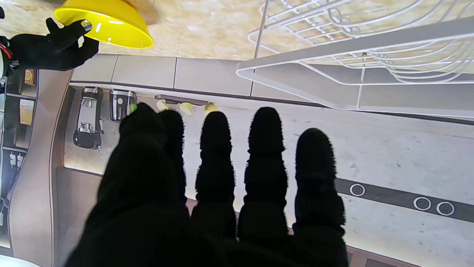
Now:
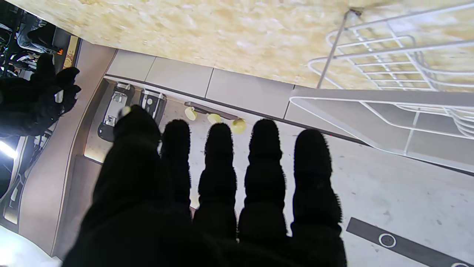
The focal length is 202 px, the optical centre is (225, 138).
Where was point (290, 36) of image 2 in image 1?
[233, 14]
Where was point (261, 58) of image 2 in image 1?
[215, 39]
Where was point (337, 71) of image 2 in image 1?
[286, 42]
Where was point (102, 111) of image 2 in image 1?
[74, 118]
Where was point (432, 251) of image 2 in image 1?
[396, 191]
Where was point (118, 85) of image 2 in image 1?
[85, 90]
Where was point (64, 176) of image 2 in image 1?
[48, 191]
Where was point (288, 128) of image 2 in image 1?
[256, 104]
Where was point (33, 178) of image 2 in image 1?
[17, 199]
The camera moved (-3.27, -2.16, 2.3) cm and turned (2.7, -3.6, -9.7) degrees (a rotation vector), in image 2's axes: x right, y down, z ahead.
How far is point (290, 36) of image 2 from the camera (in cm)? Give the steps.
Same point in image 1: (233, 14)
Lens distortion: small
Corrected for the turn = (233, 14) rotated by (-2.7, 3.6, 9.7) degrees = (265, 30)
Disparity in x = 265 - 290 = -25 px
Pixels from centre = 265 - 225 = 40 px
Depth = (focal length · move right - pixels from centre · move ahead) / disparity = (202 · (-3.27) - 40 · 2.3) / (-25) = (-660.54 - 92) / (-25) = -752.54 / (-25) = 30.1 cm
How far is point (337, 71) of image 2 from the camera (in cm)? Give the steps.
Same point in image 1: (286, 42)
Lens distortion: small
Corrected for the turn = (286, 42) rotated by (-2.7, 3.6, 9.7) degrees = (313, 64)
Disparity in x = 313 - 337 = -24 px
Pixels from centre = 313 - 225 = 88 px
Depth = (focal length · move right - pixels from centre · move ahead) / disparity = (202 · (-3.27) - 88 · 2.3) / (-24) = (-660.54 - 202.4) / (-24) = -862.94 / (-24) = 36.0 cm
